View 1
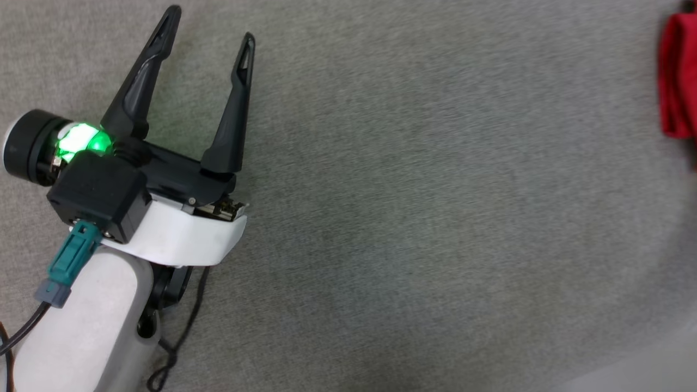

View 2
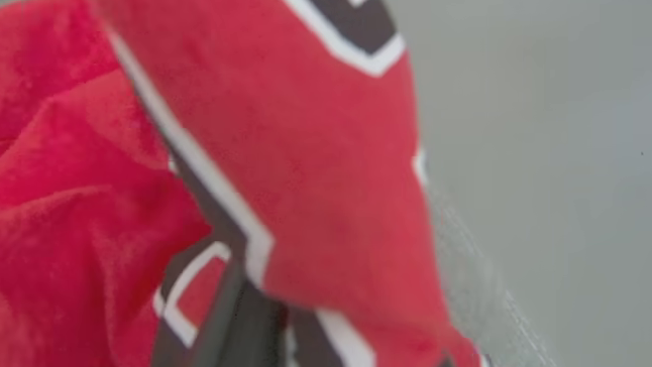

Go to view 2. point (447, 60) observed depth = 68.0 cm
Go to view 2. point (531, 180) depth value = 66.9 cm
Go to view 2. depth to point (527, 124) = 68.7 cm
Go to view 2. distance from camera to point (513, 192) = 65.8 cm
